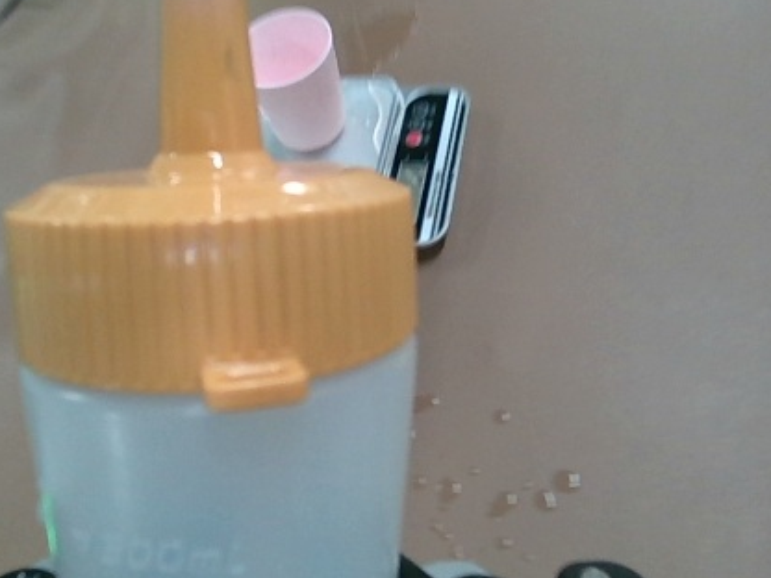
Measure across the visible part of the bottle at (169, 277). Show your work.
True span ≈ 4.7 cm
Opposite edges: (12, 277), (414, 277)
Span in the image = 414 - 12 = 402 px
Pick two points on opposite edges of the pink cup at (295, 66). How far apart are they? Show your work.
True span ≈ 10.6 cm
Opposite edges: (286, 7), (308, 150)
Span in the image = sqrt((308 - 286)^2 + (150 - 7)^2) = 145 px
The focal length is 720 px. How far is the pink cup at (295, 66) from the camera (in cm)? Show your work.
Depth = focal length * true span / span in the image = 720 * 10.6 / 145 = 52.6 cm
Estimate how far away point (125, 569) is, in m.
0.084
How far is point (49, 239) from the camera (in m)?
0.077
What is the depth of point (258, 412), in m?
0.078
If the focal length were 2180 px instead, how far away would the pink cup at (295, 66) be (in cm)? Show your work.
Depth = focal length * true span / span in the image = 2180 * 10.6 / 145 = 159.4 cm
